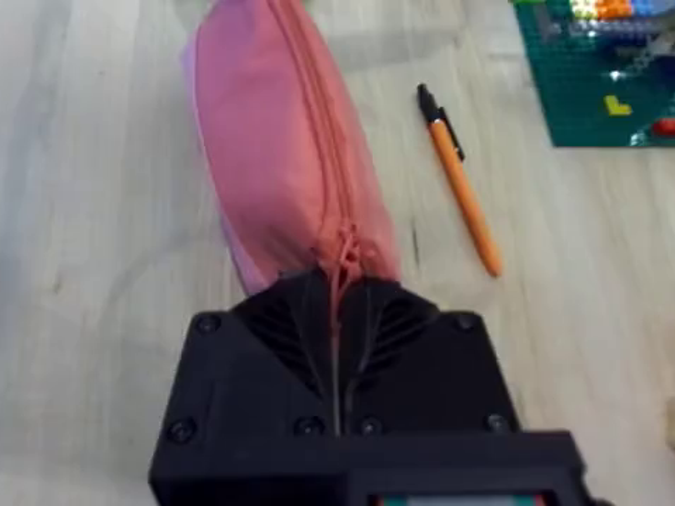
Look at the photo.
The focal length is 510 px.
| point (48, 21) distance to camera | 0.36 metres |
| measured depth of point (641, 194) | 0.36 metres |
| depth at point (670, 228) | 0.35 metres |
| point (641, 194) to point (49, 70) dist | 0.42 metres |
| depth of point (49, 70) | 0.34 metres |
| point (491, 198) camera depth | 0.35 metres |
